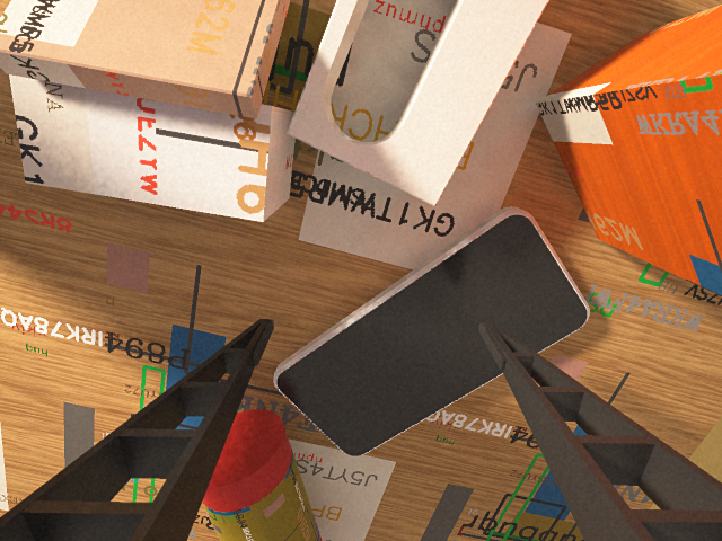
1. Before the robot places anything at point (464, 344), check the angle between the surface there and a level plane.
0°
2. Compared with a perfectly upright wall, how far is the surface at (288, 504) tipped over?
30°
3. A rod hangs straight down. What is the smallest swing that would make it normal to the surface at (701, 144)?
90°
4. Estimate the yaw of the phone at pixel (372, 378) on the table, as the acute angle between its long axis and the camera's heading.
50°
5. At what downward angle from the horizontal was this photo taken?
69°
